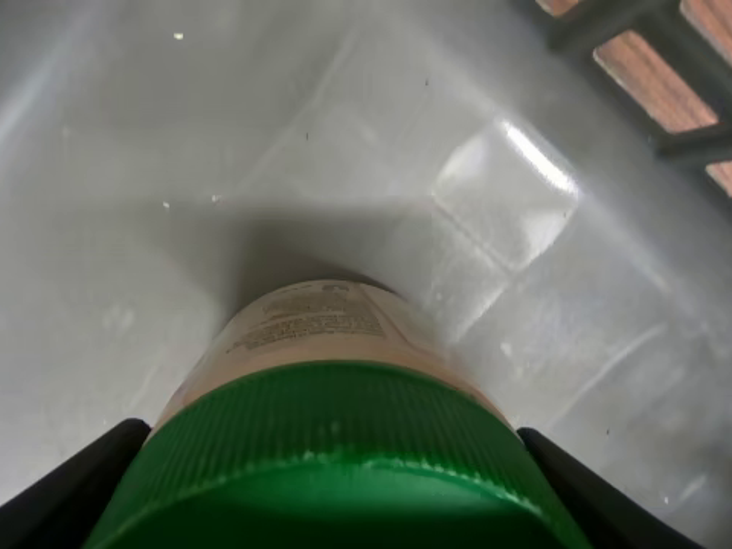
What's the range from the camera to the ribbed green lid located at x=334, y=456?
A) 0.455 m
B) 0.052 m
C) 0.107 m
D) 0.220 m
B
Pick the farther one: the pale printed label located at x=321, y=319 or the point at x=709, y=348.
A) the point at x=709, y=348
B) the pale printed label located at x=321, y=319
A
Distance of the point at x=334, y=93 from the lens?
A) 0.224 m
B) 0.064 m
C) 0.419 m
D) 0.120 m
D
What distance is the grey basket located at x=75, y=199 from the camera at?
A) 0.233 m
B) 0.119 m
B
